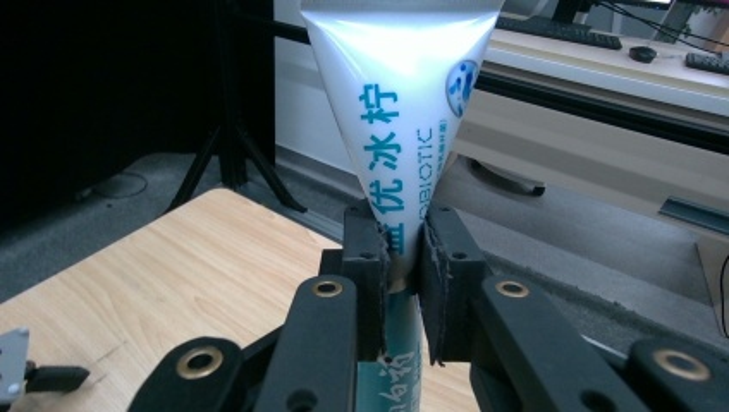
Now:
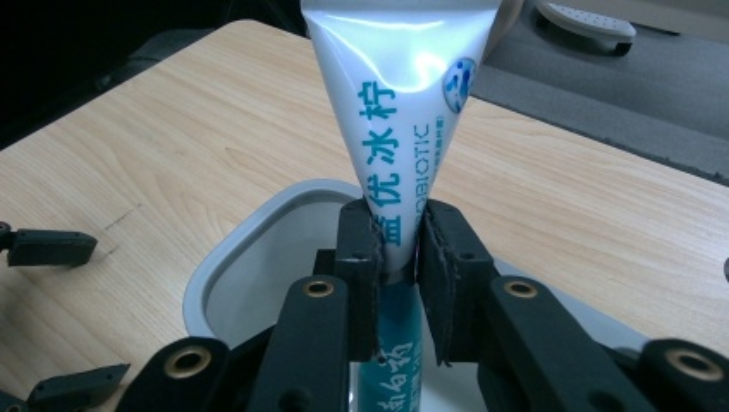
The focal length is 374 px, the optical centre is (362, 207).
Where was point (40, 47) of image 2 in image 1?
[35, 166]
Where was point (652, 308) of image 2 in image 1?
out of view
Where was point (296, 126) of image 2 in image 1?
[248, 281]
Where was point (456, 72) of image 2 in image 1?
moved
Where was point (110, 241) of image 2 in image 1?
[100, 371]
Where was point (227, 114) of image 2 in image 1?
[199, 269]
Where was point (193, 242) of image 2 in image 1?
hidden
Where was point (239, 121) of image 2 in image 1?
[207, 275]
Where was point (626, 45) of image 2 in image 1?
[541, 188]
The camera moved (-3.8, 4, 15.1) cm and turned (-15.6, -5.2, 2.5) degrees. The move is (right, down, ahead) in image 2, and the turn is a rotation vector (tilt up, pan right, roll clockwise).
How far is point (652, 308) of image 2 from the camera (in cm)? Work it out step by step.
Match in image 1: out of view, so can't triangulate
Depth by eye ≈ 23.1 cm
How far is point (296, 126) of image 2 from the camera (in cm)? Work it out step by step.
Match in image 1: (248, 281)
Lens distortion: small
With the camera's turn undone = (248, 281) rotated by (15.6, 5.2, -2.5) degrees = (287, 182)
Disparity in y = 182 - 126 = 56 px
Pixels from centre = 182 - 207 = -25 px
Depth = (focal length * move down - pixels from centre * move ahead) / disparity = (374 * 4 - (-25) * 15.1) / 56 = (1496 - (-377.5)) / 56 = 1873.5 / 56 = 33.5 cm
